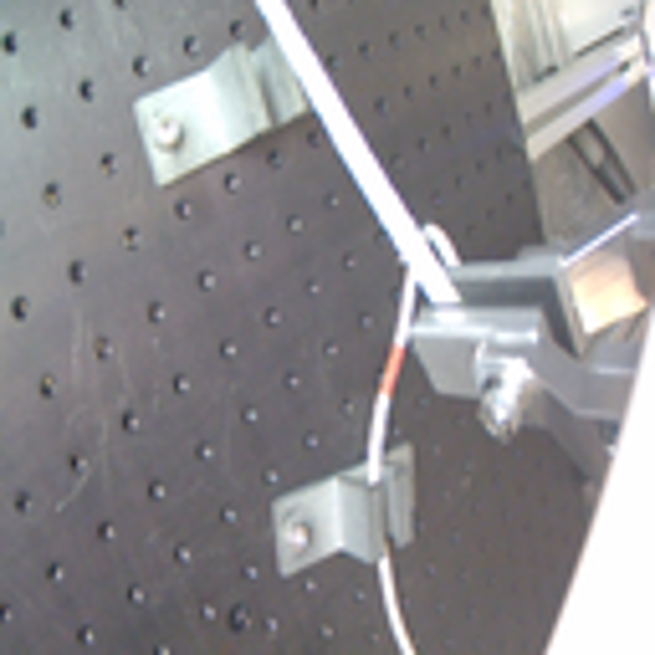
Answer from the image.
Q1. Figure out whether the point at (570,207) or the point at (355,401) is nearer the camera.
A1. point at (355,401)

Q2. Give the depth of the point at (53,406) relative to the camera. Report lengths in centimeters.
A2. 19.4

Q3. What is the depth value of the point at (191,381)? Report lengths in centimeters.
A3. 22.7

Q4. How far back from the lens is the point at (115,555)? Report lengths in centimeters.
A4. 20.7

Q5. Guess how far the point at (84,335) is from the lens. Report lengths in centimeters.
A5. 20.1

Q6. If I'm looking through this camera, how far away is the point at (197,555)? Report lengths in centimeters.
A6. 22.8

